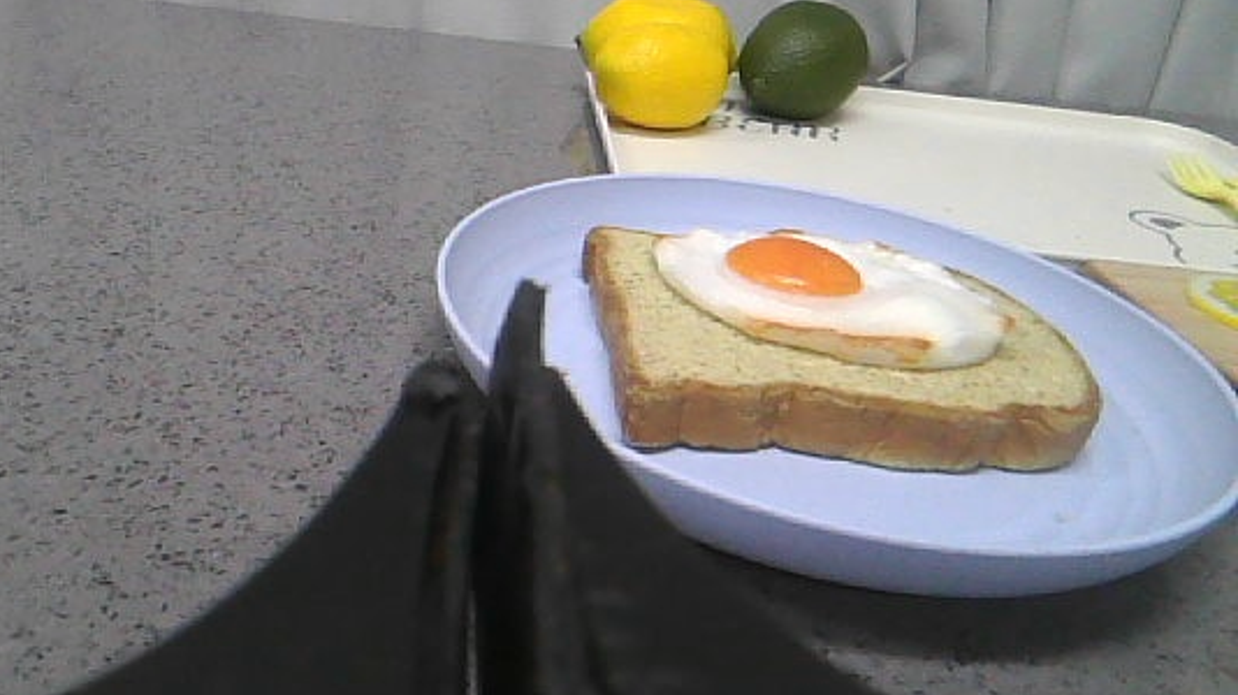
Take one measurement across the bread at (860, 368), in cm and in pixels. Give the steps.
Physical span ~ 13.6 cm
Edges: (602, 334), (1099, 401)
Span in pixels = sqrt((1099 - 602)**2 + (401 - 334)**2) = 501 px
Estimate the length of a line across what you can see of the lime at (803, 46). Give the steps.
Physical span ~ 6.7 cm
Edges: (803, 1), (803, 119)
Span in pixels = 119 - 1 = 118 px
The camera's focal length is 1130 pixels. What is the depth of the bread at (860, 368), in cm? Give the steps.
Distance = focal length * physical span / span in pixels = 1130 * 13.6 / 501 = 30.7 cm
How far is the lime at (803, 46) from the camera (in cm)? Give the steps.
Distance = focal length * physical span / span in pixels = 1130 * 6.7 / 118 = 64.2 cm
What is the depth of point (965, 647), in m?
0.249
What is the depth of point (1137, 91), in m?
0.810
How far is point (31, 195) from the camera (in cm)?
43.0
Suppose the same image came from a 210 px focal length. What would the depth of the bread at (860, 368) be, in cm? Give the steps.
Distance = focal length * physical span / span in pixels = 210 * 13.6 / 501 = 5.7 cm
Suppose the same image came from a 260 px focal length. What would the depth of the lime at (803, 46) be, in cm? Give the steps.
Distance = focal length * physical span / span in pixels = 260 * 6.7 / 118 = 14.8 cm
